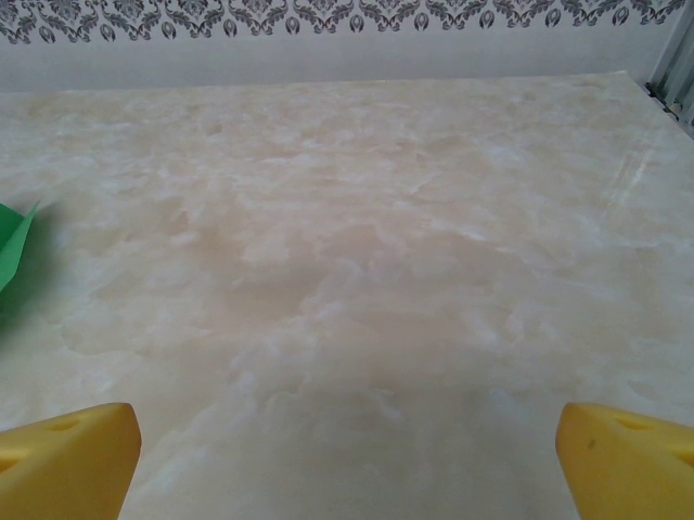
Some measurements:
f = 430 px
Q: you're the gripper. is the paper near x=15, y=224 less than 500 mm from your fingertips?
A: Yep.
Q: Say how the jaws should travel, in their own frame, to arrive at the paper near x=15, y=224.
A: Left by 212 mm, then down by 22 mm, then forward by 186 mm.
